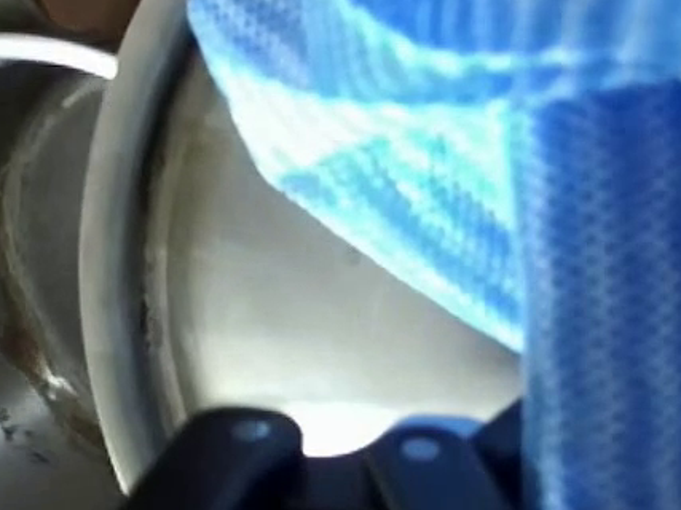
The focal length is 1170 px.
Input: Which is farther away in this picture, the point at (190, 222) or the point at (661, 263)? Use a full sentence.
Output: For the point at (190, 222) versus the point at (661, 263), the deeper object is the point at (190, 222).
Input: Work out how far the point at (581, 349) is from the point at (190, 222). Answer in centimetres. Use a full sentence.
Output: The 3D distance between the point at (581, 349) and the point at (190, 222) comes to 10.0 centimetres.
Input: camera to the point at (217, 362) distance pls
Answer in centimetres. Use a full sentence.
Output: The estimated depth of the point at (217, 362) from the camera is 21.0 centimetres.
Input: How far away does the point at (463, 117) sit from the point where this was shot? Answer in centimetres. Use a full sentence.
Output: The point at (463, 117) lies at roughly 12.7 centimetres from the camera.
